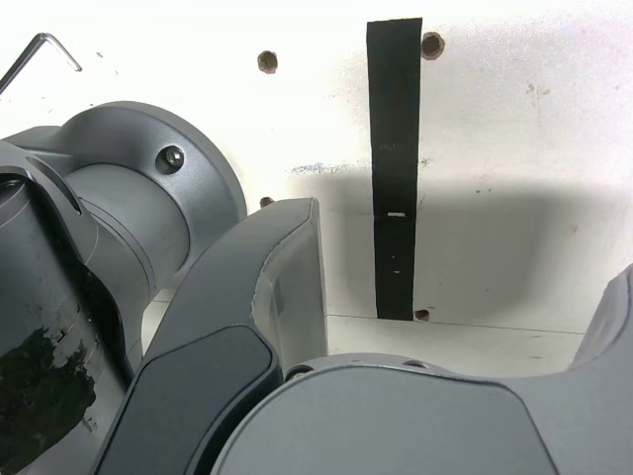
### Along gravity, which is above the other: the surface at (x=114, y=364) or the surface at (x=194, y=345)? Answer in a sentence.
Of the surface at (x=114, y=364) and the surface at (x=194, y=345), the surface at (x=194, y=345) is higher.

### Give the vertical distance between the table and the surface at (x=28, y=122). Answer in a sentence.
Measured up from the table, the surface at (x=28, y=122) is at 0 mm.

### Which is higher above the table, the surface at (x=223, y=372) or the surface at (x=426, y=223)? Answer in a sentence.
Of the surface at (x=223, y=372) and the surface at (x=426, y=223), the surface at (x=223, y=372) is higher.

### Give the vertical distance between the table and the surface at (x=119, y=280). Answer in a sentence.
Relative to the table, the height of the surface at (x=119, y=280) is 72 mm.

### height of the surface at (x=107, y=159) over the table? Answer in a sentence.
Measured up from the table, the surface at (x=107, y=159) is at 25 mm.

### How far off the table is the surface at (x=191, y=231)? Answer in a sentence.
The surface at (x=191, y=231) is 22 mm above the table.

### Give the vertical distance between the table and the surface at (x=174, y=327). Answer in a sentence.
The surface at (x=174, y=327) is 116 mm above the table.

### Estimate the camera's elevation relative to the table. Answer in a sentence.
The camera is 163 mm above the table.

